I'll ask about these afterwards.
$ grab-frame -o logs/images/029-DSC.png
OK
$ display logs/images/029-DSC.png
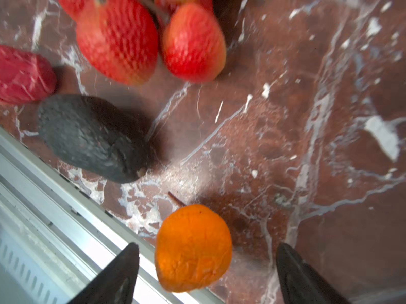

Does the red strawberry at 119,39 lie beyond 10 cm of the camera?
nope
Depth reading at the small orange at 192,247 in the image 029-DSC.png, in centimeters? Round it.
9 cm
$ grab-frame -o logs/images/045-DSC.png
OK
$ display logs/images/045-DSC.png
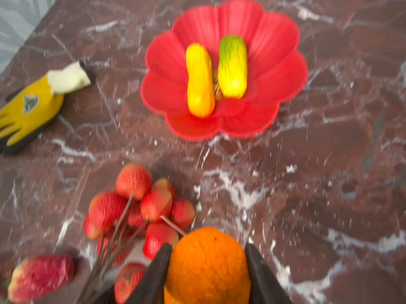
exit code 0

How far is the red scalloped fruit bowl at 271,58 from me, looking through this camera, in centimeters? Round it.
29 cm
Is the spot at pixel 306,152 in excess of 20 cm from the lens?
yep
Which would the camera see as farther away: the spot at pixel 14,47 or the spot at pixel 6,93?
the spot at pixel 14,47
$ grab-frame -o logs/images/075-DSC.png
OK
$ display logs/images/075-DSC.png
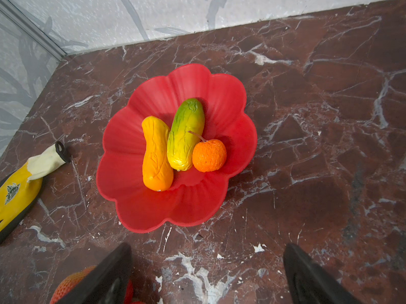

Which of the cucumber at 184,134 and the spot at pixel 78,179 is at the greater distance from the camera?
the spot at pixel 78,179
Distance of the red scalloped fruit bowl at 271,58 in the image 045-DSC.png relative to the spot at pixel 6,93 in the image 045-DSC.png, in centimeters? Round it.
60 cm
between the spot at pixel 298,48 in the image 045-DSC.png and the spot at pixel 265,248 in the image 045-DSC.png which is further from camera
the spot at pixel 298,48 in the image 045-DSC.png
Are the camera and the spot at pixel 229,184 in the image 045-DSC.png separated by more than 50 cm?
nope
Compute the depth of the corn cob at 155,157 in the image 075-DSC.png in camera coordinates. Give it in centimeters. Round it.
26 cm
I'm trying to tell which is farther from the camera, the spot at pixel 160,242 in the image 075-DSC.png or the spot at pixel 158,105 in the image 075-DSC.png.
the spot at pixel 158,105 in the image 075-DSC.png
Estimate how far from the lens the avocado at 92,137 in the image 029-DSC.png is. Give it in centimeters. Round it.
11 cm
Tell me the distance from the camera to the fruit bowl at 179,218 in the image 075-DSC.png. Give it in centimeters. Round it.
21 cm
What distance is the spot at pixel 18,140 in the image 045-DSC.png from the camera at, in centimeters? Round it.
34 cm
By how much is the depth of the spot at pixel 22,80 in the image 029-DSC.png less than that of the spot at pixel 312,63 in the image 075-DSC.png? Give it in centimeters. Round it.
12 cm
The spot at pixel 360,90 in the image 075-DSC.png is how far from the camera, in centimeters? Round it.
24 cm
